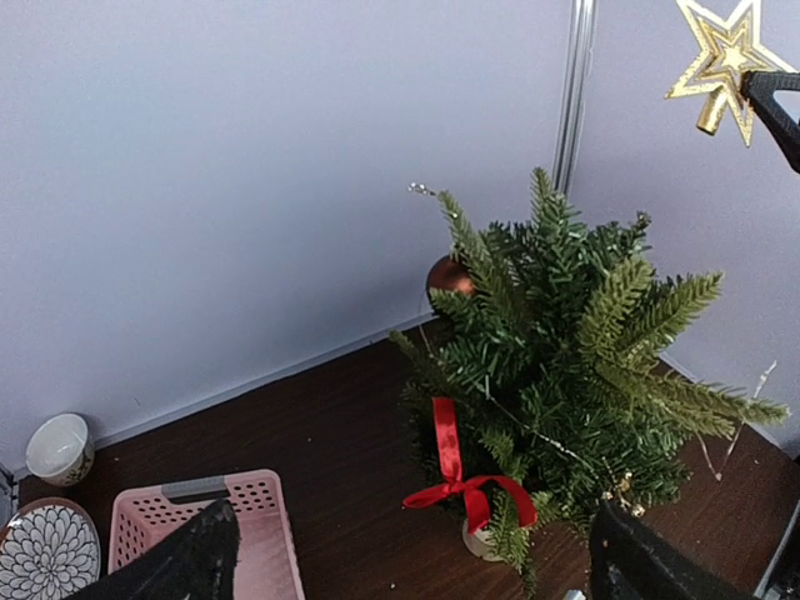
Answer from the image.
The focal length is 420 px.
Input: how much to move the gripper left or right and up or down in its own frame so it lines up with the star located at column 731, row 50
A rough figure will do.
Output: right 6 inches, up 6 inches
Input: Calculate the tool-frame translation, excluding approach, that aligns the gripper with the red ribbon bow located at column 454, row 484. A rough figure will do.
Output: right 1 inch, down 4 inches
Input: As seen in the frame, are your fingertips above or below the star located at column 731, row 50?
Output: below
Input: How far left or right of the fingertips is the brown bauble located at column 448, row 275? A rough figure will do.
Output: right 1 inch
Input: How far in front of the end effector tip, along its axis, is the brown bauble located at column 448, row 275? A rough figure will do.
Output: 8 inches
